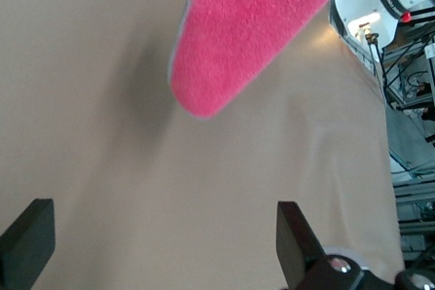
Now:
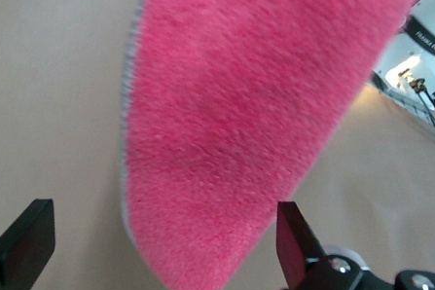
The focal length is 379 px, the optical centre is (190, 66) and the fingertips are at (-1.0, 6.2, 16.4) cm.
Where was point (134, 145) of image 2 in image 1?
[193, 15]
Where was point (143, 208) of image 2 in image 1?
[186, 52]
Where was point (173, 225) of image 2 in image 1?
[202, 65]
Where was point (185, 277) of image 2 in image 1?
[197, 100]
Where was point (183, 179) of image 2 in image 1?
[216, 38]
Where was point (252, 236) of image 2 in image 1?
[241, 81]
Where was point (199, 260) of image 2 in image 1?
[209, 91]
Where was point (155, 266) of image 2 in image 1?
[181, 90]
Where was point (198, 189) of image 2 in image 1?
[222, 45]
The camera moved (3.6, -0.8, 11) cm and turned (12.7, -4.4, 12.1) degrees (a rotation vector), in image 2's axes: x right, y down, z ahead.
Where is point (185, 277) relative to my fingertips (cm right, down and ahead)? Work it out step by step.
Same point in image 1: (197, 100)
Lens distortion: small
With the camera's turn undone = (197, 100) rotated by (-12.7, 4.4, -12.1) degrees = (244, 182)
Parallax in y = 182 - 277 = -95 px
Pixels from centre = 182 - 66 = 116 px
Depth = (focal length × move down - pixels from centre × move ahead) / parallax = (379 × (-0.8) - 116 × 11) / (-95) = (-303.2 - 1276) / (-95) = -1579.2 / (-95) = 16.6 cm
Right of the camera ≈ -0.2 cm
Down from the camera ≈ 9.4 cm
From the fingertips = (right, down, depth) - fingertips = (-0.2, 9.4, 16.6) - (-1.0, 6.2, 16.4) = (0.8, 3.2, 0.2) cm
Would closing now pinch that exact spot? no
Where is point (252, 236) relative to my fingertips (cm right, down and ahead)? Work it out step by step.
Same point in image 1: (241, 81)
Lens distortion: small
With the camera's turn undone = (241, 81) rotated by (-12.7, 4.4, -12.1) degrees = (284, 153)
Parallax in y = 153 - 236 = -83 px
Pixels from centre = 153 - 66 = 87 px
Depth = (focal length × move down - pixels from centre × move ahead) / parallax = (379 × (-0.8) - 87 × 11) / (-83) = (-303.2 - 957) / (-83) = -1260.2 / (-83) = 15.2 cm
Right of the camera = (x - centre x) × depth / focal length = (252 - 190) × 15.2 / 379 = 2.5 cm
Down from the camera = (y - centre y) × depth / focal length = (236 - 66) × 15.2 / 379 = 6.8 cm
From the fingertips = (right, down, depth) - fingertips = (2.5, 6.8, 15.2) - (-1.0, 6.2, 16.4) = (3.5, 0.6, -1.2) cm
Would closing now pinch that exact spot? maybe
